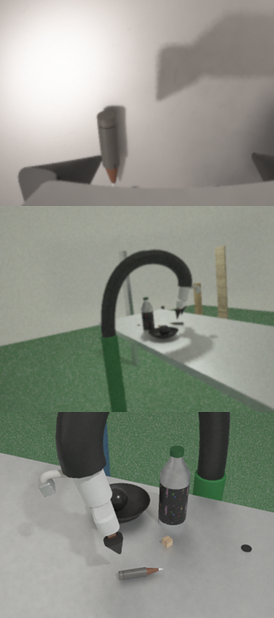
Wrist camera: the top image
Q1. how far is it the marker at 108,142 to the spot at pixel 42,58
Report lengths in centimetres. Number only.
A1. 9.8

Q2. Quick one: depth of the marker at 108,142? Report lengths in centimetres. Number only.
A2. 21.9

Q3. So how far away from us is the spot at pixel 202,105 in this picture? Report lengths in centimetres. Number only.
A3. 20.9

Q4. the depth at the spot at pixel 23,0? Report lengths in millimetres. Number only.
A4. 192

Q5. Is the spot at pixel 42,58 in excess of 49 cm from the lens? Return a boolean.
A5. false

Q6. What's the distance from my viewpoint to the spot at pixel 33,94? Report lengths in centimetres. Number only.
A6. 23.2

